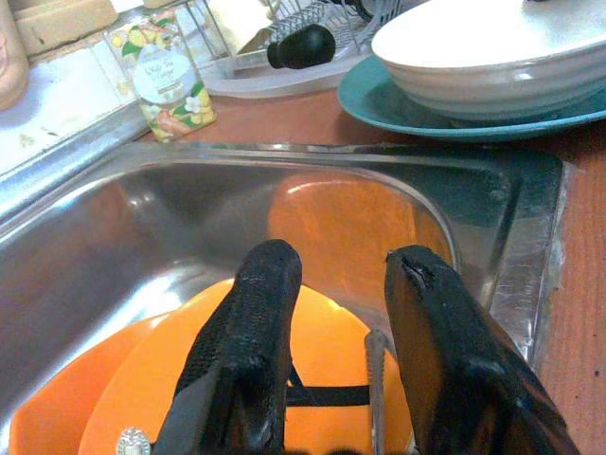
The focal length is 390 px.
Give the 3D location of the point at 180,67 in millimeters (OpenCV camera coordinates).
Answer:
(-135, -173, 408)

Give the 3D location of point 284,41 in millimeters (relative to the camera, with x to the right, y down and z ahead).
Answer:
(-24, -212, 430)

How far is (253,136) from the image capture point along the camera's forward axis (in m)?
0.387

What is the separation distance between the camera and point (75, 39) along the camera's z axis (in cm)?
45.1

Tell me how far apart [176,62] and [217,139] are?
0.094m

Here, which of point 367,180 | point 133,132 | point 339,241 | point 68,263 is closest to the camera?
point 367,180

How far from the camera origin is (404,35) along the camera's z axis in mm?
296

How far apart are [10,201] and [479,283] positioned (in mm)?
434

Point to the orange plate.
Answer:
(330, 333)

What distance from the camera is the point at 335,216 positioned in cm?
30.8

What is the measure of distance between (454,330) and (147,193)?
384 mm

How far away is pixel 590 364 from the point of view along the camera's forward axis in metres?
0.134

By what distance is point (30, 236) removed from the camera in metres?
0.351

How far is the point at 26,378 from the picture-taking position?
344 millimetres

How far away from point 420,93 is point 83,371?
1.072 feet

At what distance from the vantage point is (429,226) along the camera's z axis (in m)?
0.220

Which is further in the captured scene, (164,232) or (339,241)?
(164,232)

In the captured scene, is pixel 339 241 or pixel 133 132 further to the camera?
pixel 133 132
